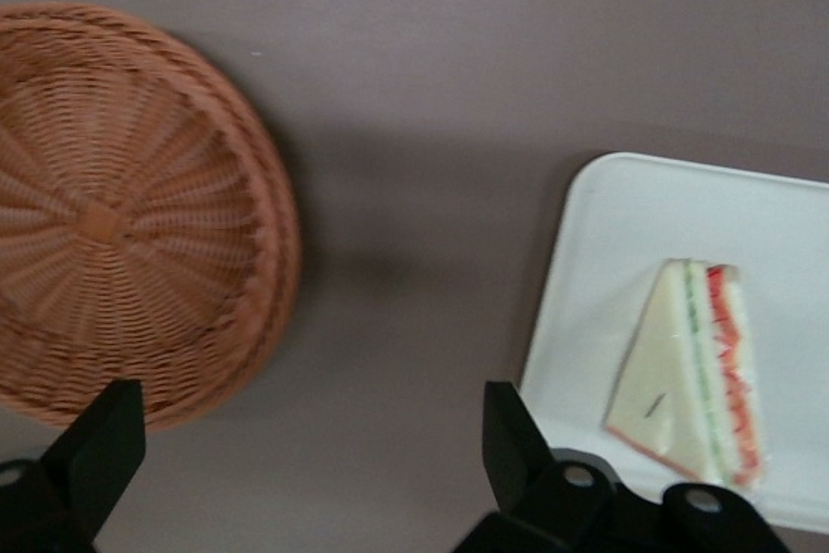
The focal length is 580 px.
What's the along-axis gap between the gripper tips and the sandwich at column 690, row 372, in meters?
0.188
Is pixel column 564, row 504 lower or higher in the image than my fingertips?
lower
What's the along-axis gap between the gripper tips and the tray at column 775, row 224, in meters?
0.233
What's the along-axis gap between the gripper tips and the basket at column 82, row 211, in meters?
0.257
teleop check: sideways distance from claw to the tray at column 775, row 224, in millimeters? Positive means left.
-299
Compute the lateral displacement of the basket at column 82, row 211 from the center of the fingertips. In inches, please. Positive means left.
+7.3
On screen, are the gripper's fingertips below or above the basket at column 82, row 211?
below
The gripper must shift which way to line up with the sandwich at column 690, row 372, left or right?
right
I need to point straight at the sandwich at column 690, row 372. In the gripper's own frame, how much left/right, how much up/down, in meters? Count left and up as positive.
(-0.222, -0.087)
